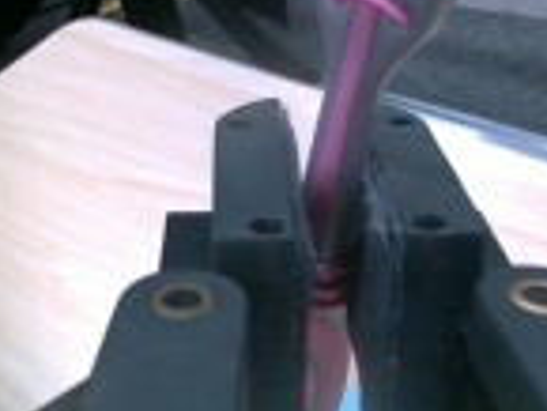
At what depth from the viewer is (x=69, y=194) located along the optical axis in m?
0.46

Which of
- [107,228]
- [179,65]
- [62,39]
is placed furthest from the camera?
[62,39]

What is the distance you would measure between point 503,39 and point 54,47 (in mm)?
1225

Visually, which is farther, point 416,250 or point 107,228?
point 107,228

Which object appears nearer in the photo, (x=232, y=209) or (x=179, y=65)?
(x=232, y=209)

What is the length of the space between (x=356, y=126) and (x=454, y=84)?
152.4 cm

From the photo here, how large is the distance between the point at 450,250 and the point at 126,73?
18.93 inches

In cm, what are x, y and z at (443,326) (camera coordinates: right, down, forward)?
(1.6, 1.2, 8.2)

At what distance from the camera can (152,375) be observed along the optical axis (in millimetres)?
64

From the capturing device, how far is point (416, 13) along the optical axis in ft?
0.27

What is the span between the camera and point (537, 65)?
1542 millimetres

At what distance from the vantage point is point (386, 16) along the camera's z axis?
0.08m

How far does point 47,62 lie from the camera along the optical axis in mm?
567

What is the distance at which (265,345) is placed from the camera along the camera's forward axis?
0.08m

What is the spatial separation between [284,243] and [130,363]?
0.069 feet

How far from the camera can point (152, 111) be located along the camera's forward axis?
501mm

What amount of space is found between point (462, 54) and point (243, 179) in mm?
1597

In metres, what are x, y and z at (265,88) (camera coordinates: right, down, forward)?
(-0.005, -0.072, 0.494)

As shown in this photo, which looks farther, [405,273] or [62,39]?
[62,39]

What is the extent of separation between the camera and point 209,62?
1.724ft

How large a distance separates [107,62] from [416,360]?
495 millimetres

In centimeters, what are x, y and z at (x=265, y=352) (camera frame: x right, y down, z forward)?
(-0.1, 1.4, 8.4)

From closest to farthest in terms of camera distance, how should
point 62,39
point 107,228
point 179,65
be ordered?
point 107,228
point 179,65
point 62,39
